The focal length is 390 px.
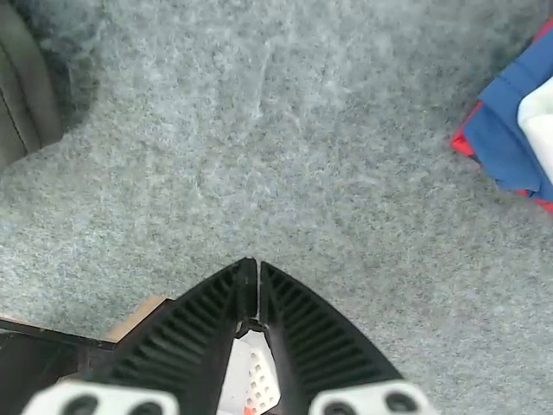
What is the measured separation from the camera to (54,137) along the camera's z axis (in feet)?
0.593

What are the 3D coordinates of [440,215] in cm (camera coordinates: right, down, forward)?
(8.5, 0.4, 21.3)

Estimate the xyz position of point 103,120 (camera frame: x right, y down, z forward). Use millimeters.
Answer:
(-90, -43, 193)

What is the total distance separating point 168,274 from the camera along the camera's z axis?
23.8 centimetres

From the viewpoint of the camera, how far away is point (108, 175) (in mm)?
208

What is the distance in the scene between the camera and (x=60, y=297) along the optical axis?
0.824 feet

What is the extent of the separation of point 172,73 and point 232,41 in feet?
0.104

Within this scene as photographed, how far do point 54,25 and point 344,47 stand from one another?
0.425ft

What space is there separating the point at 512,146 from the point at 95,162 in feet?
0.660

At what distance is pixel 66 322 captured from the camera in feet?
0.858

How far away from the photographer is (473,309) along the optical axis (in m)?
0.244

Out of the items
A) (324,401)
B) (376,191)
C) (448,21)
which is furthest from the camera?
(376,191)

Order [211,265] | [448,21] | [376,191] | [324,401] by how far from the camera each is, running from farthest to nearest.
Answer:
[211,265], [376,191], [448,21], [324,401]

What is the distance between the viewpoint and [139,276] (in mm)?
240

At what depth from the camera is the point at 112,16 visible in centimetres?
17.1

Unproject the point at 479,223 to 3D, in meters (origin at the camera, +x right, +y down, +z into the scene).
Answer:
(0.107, 0.009, 0.215)

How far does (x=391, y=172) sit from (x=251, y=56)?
0.090 metres

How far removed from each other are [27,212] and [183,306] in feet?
0.549

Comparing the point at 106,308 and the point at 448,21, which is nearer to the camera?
the point at 448,21

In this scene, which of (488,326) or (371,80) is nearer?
(371,80)

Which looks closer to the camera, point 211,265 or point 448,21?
point 448,21

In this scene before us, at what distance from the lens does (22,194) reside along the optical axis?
215mm

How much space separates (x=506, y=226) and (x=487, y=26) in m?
0.106
